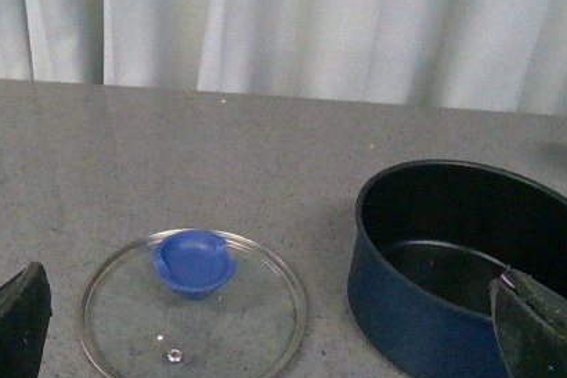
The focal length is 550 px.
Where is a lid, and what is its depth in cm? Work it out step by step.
Pixel: (192, 316)
Opposite edges: (78, 318), (306, 318)
Size in pixels = 306 - 78 = 228 px
Actual size ≈ 16.8 cm
Distance = focal length · actual size / size in pixels = 550 · 16.8 / 228 = 40.5 cm
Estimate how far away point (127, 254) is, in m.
0.464
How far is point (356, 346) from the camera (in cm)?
39.2
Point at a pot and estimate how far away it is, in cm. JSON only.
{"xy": [480, 273], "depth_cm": 45.0}
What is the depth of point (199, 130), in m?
0.663
